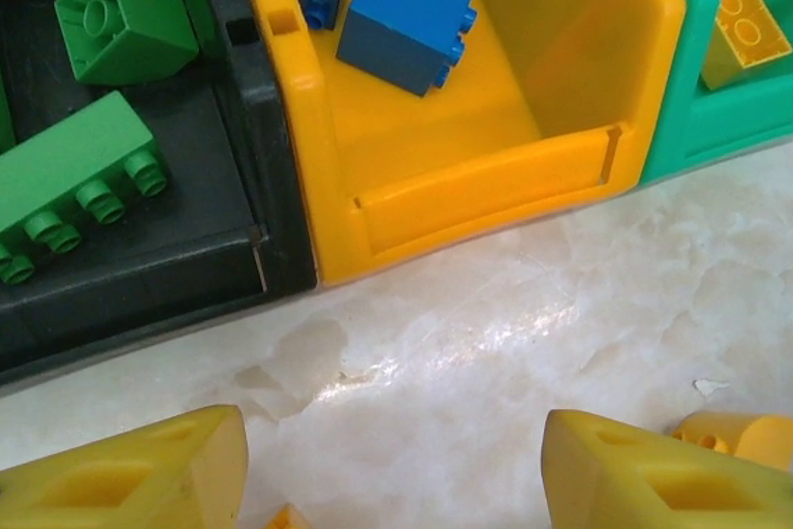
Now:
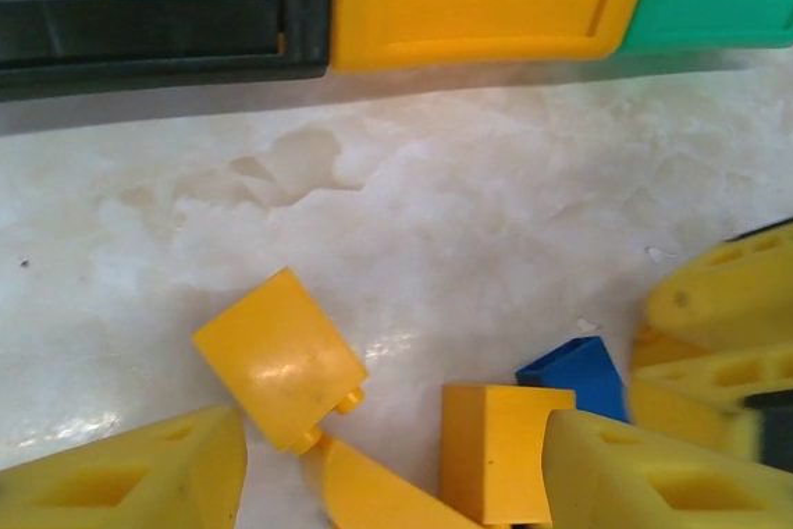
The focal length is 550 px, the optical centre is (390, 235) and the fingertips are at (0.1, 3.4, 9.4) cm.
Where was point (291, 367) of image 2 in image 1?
out of view
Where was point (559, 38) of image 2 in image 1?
[568, 193]
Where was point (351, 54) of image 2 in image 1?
[338, 268]
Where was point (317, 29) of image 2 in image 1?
[298, 262]
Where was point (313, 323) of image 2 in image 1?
out of view
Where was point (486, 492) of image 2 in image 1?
out of view
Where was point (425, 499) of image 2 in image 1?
out of view
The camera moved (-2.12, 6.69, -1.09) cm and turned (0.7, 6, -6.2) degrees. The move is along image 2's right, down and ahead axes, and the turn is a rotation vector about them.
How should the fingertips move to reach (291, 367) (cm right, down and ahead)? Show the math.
In image 1: out of view, so can't triangulate
Estimated depth ≈ 14.6 cm
Right of the camera = (x − centre x) × depth / focal length = (291 − 390) × 14.6 / 550 = -2.6 cm
Down from the camera = (y − centre y) × depth / focal length = (367 − 235) × 14.6 / 550 = 3.5 cm
Offset = (right, down, depth) − fingertips = (-2.6, 3.5, 14.6) − (0.1, 3.4, 9.4) = (-2.7, 0.1, 5.2) cm
Between the fingers? no
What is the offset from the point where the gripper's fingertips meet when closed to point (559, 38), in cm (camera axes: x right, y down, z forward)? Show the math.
In image 1: (568, 193)
Lens distortion: small
Corrected for the turn = (568, 193) rotated by (-0.7, -6, 6.2) degrees = (509, 217)
Parallax in y = 217 − 38 = 179 px
Pixels from centre = 217 − 235 = -18 px
Depth = (focal length × move down − pixels from centre × move ahead) / parallax = (550 × 6.69 − (-18) × (-1.09)) / 179 = (3679.5 − 19.62) / 179 = 3659.88 / 179 = 20.4 cm
Right of the camera ≈ 6.4 cm
Down from the camera ≈ -7.4 cm
Offset = (right, down, depth) − fingertips = (6.4, -7.4, 20.4) − (0.1, 3.4, 9.4) = (6.3, -10.8, 11.0) cm
Between the fingers? no
